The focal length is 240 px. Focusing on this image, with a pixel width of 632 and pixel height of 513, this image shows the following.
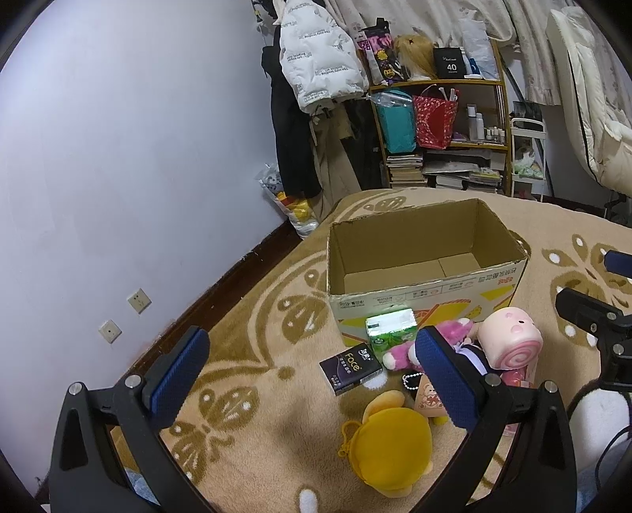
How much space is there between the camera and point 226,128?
107.0cm

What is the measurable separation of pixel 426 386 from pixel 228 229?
118.7cm

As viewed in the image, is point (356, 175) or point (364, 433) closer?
point (364, 433)

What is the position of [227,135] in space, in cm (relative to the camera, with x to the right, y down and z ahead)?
(-43.9, -63.1, 108.6)

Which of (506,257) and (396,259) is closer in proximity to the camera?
(506,257)

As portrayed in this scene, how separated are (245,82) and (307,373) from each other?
1.426 m

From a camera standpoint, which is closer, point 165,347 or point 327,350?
point 327,350

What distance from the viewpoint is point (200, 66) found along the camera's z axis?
0.852 meters

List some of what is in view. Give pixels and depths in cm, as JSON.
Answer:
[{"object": "yellow plush", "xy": [385, 450], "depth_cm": 15.5}, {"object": "magenta plush", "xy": [399, 355], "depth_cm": 22.3}, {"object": "open cardboard box", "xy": [431, 312], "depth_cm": 26.1}, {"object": "pink roll-shaped plush", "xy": [512, 339], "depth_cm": 16.7}, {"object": "green tissue pack", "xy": [391, 330], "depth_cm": 24.0}]

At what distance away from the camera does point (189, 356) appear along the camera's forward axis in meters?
0.080

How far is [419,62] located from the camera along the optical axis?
31.41 inches

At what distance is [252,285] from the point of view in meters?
1.347

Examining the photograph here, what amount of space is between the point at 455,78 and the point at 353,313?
118.1 centimetres

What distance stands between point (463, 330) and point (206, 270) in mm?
1165

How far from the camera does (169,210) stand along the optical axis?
0.944 m

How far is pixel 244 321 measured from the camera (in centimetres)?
42.1

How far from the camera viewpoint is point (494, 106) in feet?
2.781

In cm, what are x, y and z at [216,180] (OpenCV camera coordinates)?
(-47.6, -38.5, 110.2)
